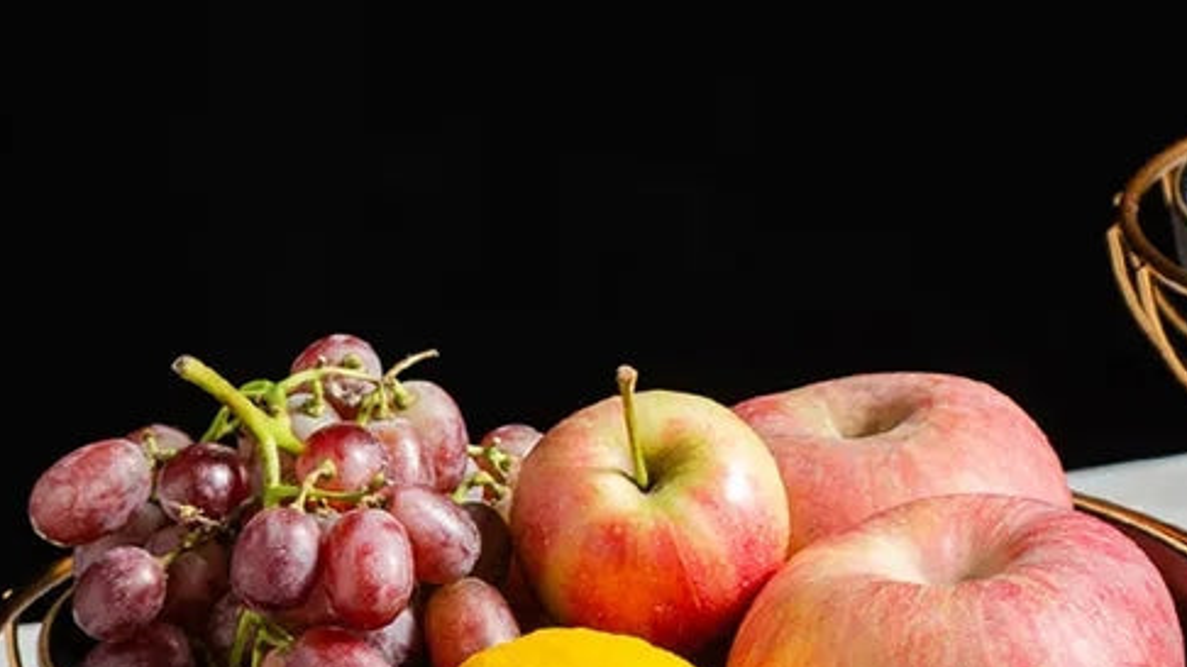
Camera-to-point (x=1014, y=548) range (mm)? 1145 mm
I'd like to know the distance between the red apple at (x=953, y=656) and the bunch of red grapes at (x=286, y=558). Use mm. 125 mm
distance camera the red apple at (x=953, y=656)
Use mm. 1103 mm
Estimate depth: the bunch of red grapes at (x=286, y=558). Use mm. 1106 mm
